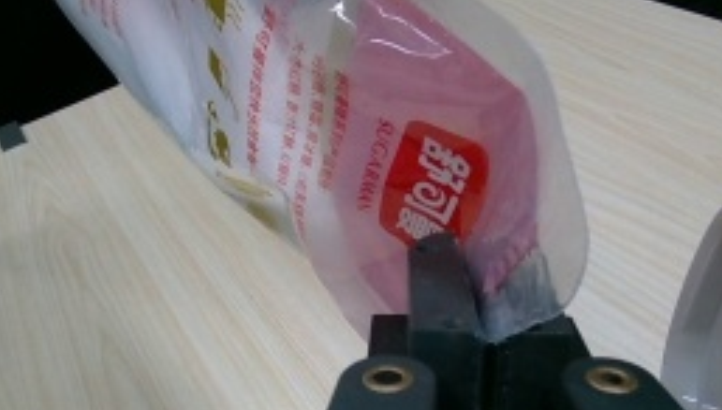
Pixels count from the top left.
Operator: how far between the spot at x=363, y=374 and the spot at x=175, y=82
1) 6.1 centimetres 2) 12.0 centimetres
Robot: 2
Operator: Camera-to-spot at x=175, y=82 range?
1) 16.9 centimetres 2) 8.6 centimetres
Robot: 1
Operator: Guess how far the spot at x=540, y=352 is from the lens.
1) 8.0 centimetres 2) 12.3 centimetres
Robot: 1
Operator: Can you tell how far the spot at x=363, y=374 is from the camera?
1) 4.7 centimetres 2) 7.4 centimetres
Robot: 2
Operator: dist the spot at x=425, y=369 to the spot at x=332, y=57?
1) 13.0 centimetres 2) 6.5 centimetres 3) 9.2 centimetres
Robot: 2
Operator: Tell me the distance from the camera to the spot at x=425, y=369.
1) 3.0 centimetres 2) 4.7 centimetres 3) 1.9 centimetres 4) 7.4 centimetres
Robot: 4
Operator: For the spot at x=324, y=217 and the spot at x=442, y=372, which is farther from the camera?
1) the spot at x=324, y=217 2) the spot at x=442, y=372
Robot: 1
Operator: Could you tell me how far apart the spot at x=442, y=372 and the spot at x=540, y=352 really are?
Robot: 1.4 centimetres.
